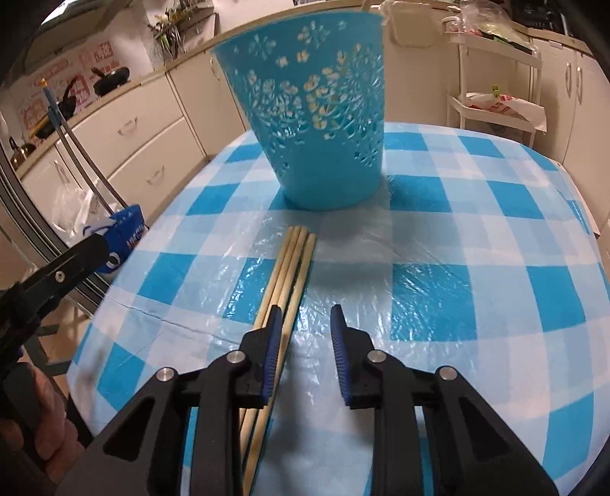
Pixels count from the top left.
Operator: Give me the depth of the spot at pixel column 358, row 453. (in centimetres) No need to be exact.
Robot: ~9 centimetres
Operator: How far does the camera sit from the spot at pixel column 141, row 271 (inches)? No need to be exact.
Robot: ~8 inches
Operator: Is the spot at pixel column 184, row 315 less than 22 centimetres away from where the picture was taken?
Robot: yes
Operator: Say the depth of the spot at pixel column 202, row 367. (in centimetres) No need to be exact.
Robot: ~13 centimetres
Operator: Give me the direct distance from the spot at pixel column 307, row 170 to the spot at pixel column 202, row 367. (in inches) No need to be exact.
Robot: ~6 inches
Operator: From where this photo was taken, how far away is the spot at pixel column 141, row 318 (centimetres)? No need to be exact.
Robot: ~17 centimetres
